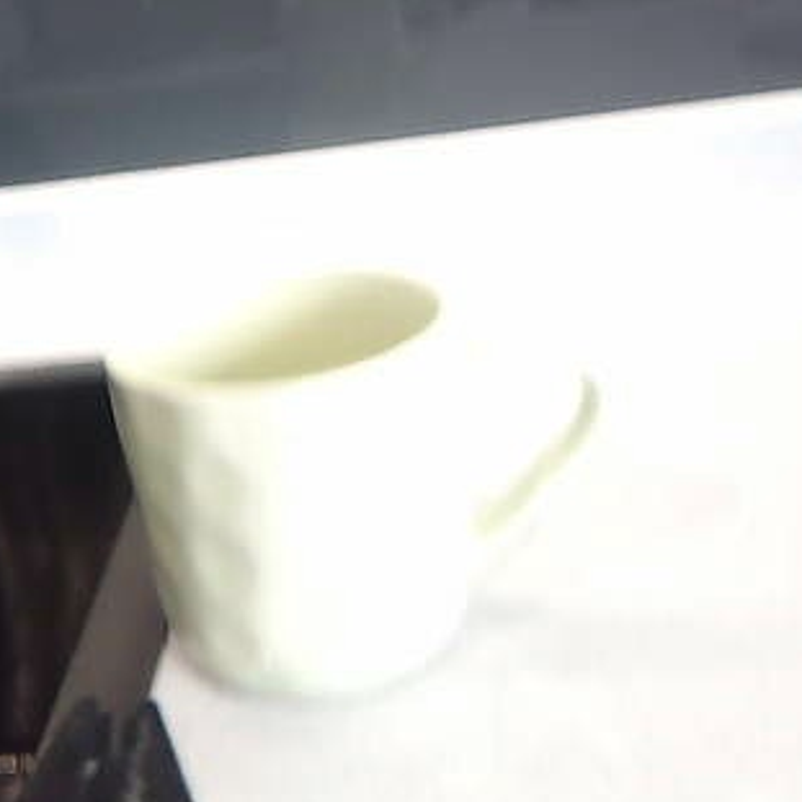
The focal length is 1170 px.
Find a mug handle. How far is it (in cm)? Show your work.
Pixel: (509, 504)
Opposite edges: (482, 544), (594, 386)
Size in pixels = √((594 - 482)² + (544 - 386)²) = 194 px
Actual size ≈ 5.1 cm
Distance from the camera = focal length · actual size / size in pixels = 1170 · 5.1 / 194 = 30.8 cm
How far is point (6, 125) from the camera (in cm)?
63.7
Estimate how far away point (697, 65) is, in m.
0.59
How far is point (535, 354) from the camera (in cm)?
47.6
